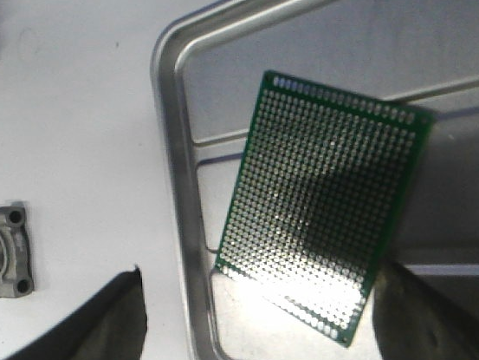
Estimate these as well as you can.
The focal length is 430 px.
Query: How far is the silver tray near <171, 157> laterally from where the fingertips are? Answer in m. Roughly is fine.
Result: Left: 0.04 meters
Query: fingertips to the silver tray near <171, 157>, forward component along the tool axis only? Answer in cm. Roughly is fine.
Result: 7 centimeters
